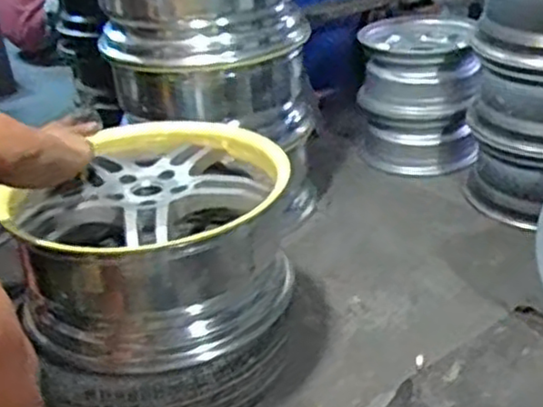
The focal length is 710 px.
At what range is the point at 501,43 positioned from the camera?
1581mm

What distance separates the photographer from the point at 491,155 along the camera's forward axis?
177.8 cm

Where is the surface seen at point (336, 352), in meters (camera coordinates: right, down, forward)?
(0.123, 0.282, 1.350)

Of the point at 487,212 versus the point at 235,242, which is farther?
the point at 487,212

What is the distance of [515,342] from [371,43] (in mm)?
1010

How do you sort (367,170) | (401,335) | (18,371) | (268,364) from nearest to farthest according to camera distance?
(18,371), (268,364), (401,335), (367,170)

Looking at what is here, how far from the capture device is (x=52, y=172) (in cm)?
108.0

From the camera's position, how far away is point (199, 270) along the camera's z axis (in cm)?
109.7

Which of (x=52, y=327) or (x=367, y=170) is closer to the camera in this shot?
(x=52, y=327)

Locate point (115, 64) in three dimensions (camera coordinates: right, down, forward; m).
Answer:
(-0.364, -0.323, 1.674)

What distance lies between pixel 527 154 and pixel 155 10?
3.011ft

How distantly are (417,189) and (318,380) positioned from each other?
0.73 meters

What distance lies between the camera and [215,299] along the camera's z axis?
1.12 meters

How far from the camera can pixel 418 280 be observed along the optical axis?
4.907ft

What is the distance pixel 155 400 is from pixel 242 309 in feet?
0.64

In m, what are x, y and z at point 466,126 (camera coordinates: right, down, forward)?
(0.507, -0.200, 1.844)

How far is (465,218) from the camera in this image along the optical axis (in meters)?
1.69

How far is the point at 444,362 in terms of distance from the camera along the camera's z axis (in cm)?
128.3

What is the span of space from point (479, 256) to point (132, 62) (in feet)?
2.94

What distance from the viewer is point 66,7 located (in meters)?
2.38

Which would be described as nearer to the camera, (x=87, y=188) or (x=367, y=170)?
(x=87, y=188)

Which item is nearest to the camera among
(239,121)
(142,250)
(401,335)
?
(142,250)

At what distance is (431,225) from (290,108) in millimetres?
438
